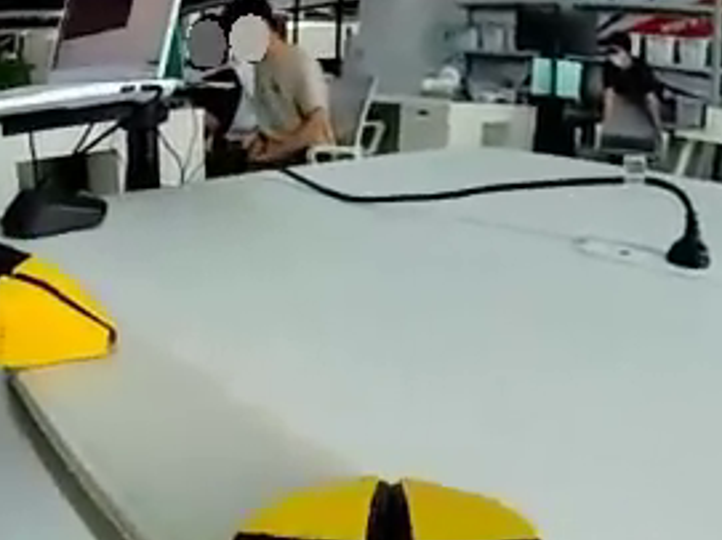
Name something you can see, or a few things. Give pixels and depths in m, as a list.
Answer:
- pale cutlery case (171, 461): 0.156 m

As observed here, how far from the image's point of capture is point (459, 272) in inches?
14.60

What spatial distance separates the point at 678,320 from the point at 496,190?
0.382 m

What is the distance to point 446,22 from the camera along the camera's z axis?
532.2cm

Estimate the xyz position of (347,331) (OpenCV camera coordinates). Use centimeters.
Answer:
(-0.7, 3.1, 28.4)

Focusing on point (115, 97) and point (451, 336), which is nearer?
point (451, 336)

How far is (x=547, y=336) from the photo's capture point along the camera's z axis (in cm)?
27.9

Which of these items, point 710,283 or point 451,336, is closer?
point 451,336

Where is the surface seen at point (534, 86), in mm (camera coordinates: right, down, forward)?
(1218, -1293, 3690)

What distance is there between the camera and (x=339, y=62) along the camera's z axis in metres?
5.840

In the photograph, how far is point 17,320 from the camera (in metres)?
0.167

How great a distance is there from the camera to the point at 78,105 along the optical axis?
48.5cm

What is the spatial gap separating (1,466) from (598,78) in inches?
177.99

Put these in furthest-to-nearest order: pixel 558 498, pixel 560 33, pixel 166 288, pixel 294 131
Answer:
pixel 560 33, pixel 294 131, pixel 166 288, pixel 558 498

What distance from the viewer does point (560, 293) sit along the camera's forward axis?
0.339 meters

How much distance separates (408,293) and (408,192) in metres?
0.311

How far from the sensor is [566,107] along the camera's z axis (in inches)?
151.99

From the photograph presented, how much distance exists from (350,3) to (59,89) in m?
5.674
